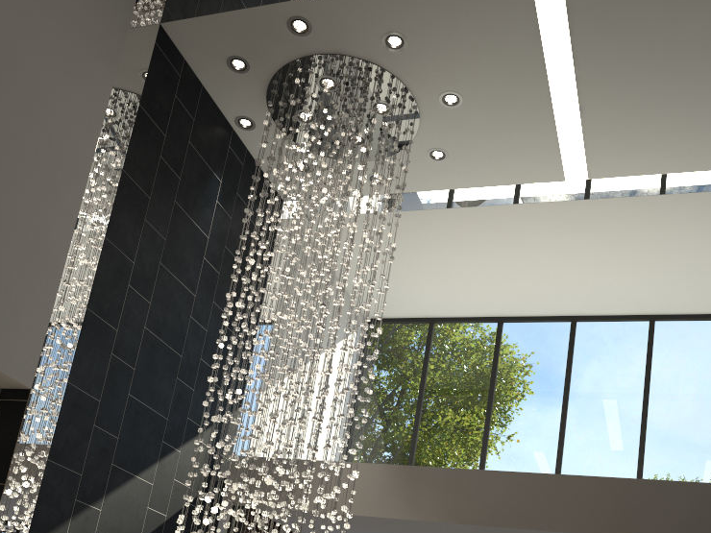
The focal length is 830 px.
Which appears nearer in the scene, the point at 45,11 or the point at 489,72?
the point at 45,11

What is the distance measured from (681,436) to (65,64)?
6919 mm

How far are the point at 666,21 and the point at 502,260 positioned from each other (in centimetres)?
338

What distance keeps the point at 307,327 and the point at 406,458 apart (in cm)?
395

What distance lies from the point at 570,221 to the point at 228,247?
3282 mm

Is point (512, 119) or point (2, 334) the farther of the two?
point (512, 119)

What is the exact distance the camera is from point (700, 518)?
6.25 metres

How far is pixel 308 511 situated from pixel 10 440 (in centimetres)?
306

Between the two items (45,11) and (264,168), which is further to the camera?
(264,168)

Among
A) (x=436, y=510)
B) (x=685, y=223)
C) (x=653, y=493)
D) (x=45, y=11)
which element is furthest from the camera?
(x=685, y=223)

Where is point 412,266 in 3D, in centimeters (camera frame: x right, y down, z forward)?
(64, 2, 962)

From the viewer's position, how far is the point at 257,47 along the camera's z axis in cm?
707

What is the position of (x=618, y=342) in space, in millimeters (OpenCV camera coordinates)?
(3023, 865, 9682)

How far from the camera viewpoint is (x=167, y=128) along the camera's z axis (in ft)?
23.0

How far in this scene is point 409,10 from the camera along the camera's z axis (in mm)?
6515

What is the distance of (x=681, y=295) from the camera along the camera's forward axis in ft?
30.3

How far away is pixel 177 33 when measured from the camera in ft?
23.2

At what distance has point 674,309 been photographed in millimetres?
9520

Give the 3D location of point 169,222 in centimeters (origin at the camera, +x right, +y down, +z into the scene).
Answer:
(-149, -34, 693)

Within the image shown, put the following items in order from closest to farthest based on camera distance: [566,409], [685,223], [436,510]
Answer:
[436,510], [685,223], [566,409]

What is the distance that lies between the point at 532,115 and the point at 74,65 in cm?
351

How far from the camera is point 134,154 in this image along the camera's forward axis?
259 inches

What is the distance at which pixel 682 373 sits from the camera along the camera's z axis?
925cm
